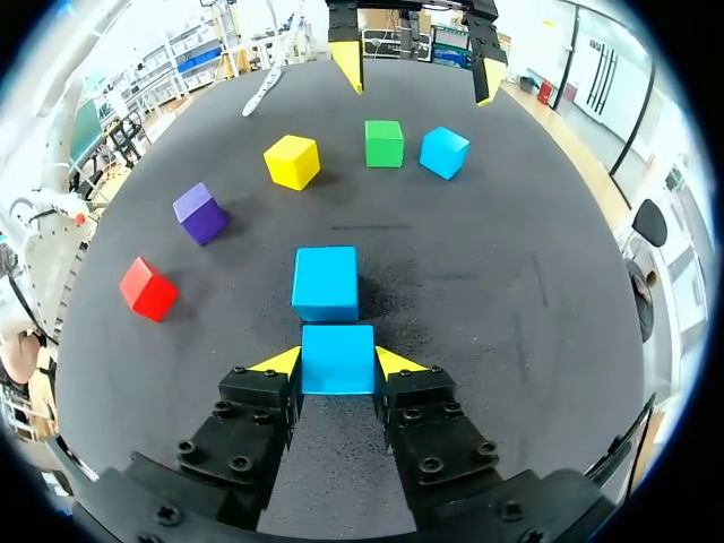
Between point (375,173) and point (249,141), the lens is nearest to point (375,173).
The distance from the camera to point (295,95) is 0.284 m.
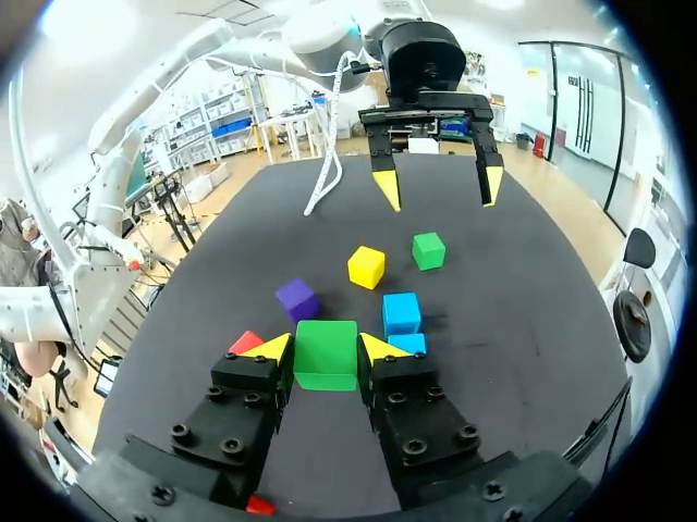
Between the green cube at (325,352) and point (417,141), the lens is nearest to the green cube at (325,352).
The distance from the camera to point (205,356) is 0.202 m.
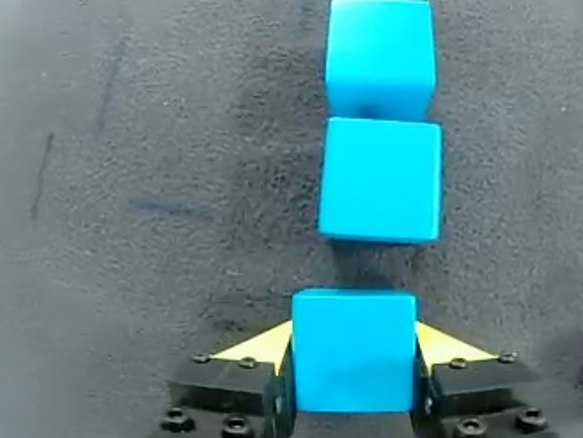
Between the end blue cube at (355,351) and point (165,203), the lens is nearest to the end blue cube at (355,351).
The distance from the camera to point (399,50) is 0.093 m.
